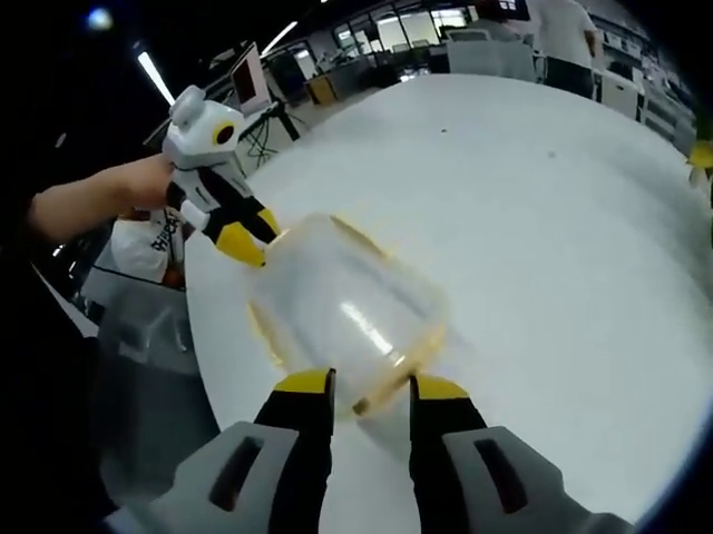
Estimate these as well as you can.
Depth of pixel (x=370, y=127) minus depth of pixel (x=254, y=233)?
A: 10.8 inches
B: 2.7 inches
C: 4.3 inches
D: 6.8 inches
A: 10.8 inches
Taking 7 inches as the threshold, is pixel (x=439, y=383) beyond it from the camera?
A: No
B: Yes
A: No
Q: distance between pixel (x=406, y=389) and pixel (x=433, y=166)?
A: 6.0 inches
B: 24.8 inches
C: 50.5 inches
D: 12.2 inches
D: 12.2 inches
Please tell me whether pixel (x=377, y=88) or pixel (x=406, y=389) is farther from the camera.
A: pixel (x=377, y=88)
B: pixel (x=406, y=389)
A: pixel (x=377, y=88)
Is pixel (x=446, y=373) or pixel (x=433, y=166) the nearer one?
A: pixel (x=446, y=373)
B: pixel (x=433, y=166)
A: pixel (x=446, y=373)
